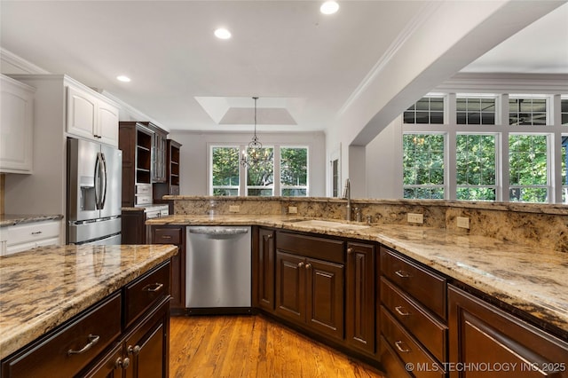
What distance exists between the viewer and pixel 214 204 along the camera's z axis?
3273 mm

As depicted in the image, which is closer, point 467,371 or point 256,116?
point 467,371

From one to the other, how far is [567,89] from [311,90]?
13.9ft

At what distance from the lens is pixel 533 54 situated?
11.9 feet

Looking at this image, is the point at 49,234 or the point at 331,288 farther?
the point at 49,234

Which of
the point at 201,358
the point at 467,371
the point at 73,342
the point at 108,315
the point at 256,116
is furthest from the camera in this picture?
the point at 256,116

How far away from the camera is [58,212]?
2.90 m

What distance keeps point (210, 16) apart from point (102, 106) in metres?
2.23

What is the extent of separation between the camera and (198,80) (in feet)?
12.1

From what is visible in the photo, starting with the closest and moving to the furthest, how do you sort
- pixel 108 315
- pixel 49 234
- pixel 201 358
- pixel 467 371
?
pixel 108 315, pixel 467 371, pixel 201 358, pixel 49 234

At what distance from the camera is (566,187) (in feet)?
15.3

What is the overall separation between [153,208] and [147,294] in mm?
4064

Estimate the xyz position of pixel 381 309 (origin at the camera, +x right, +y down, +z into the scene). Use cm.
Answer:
(62, 76, 173)

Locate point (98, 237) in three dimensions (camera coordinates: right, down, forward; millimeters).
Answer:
(-2233, 581, 3264)

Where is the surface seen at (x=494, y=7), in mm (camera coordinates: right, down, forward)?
(1183, -1019, 1525)

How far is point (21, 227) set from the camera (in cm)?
243

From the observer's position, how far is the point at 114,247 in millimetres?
1334

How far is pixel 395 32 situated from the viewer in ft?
8.24

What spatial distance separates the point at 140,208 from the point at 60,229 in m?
1.57

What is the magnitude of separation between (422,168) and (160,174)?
507 centimetres

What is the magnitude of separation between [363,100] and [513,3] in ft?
7.79

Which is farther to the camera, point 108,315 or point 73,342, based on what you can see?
point 108,315

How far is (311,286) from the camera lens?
2.13 m
